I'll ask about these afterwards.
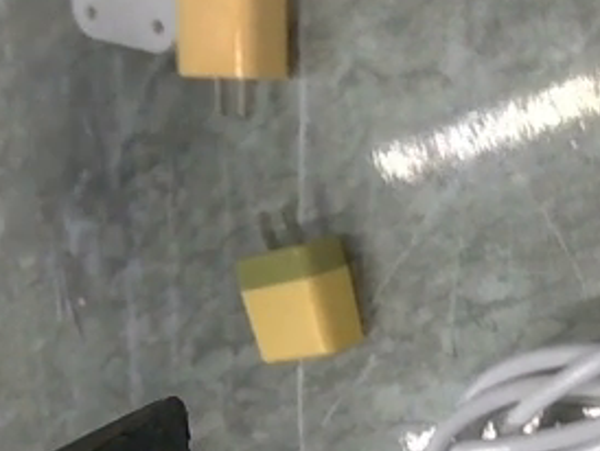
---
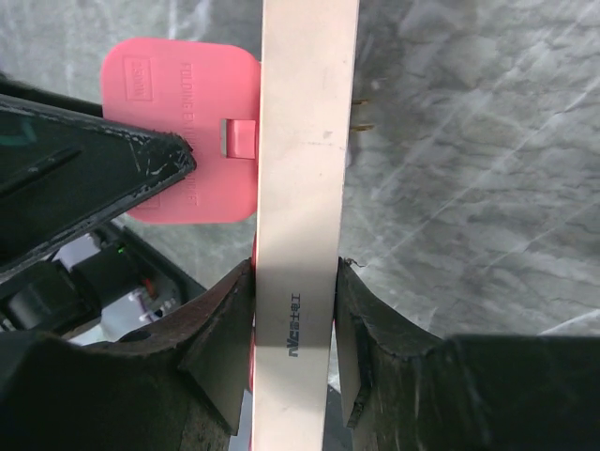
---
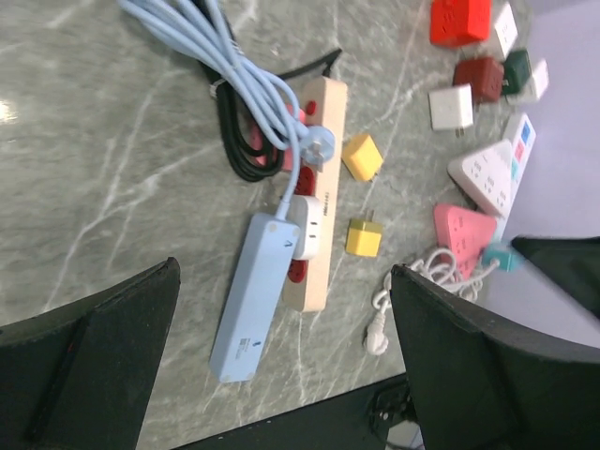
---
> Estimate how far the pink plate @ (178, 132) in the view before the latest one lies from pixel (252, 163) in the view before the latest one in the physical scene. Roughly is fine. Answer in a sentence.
The actual distance between pixel (252, 163) in the view before the latest one and the pink plate @ (178, 132) in the view before the latest one is close to 1 inch.
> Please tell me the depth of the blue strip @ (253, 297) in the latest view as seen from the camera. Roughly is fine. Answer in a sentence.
The estimated depth of the blue strip @ (253, 297) in the latest view from the camera is 14 inches.
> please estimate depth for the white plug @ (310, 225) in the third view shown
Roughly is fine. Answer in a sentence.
The depth of the white plug @ (310, 225) in the third view shown is 14 inches.
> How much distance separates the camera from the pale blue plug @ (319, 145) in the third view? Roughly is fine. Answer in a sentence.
The distance from the camera to the pale blue plug @ (319, 145) in the third view is 14 inches.
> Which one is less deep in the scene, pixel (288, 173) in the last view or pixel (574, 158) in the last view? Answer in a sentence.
From the camera's viewpoint, the closer of pixel (288, 173) in the last view and pixel (574, 158) in the last view is pixel (288, 173) in the last view.
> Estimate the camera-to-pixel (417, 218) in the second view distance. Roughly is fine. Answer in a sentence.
Pixel (417, 218) in the second view has a depth from the camera of 8 inches.
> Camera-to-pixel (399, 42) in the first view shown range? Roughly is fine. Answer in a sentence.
The depth of pixel (399, 42) in the first view shown is 13 inches.
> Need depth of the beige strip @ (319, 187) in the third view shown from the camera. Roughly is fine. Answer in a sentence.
From the lens, the beige strip @ (319, 187) in the third view shown is about 15 inches away.
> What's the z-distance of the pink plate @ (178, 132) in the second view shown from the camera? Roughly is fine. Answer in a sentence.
Along the camera's viewing axis, the pink plate @ (178, 132) in the second view shown is 5 inches out.
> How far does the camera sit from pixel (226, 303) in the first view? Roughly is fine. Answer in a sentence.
In camera coordinates, pixel (226, 303) in the first view has a depth of 16 inches.
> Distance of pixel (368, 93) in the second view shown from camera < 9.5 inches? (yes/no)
Yes.
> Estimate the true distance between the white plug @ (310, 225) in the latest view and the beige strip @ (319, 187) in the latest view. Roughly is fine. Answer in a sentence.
The distance from the white plug @ (310, 225) in the latest view to the beige strip @ (319, 187) in the latest view is 2 inches.
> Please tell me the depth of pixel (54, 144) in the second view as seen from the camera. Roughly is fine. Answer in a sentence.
The camera sees pixel (54, 144) in the second view at a depth of 5 inches.
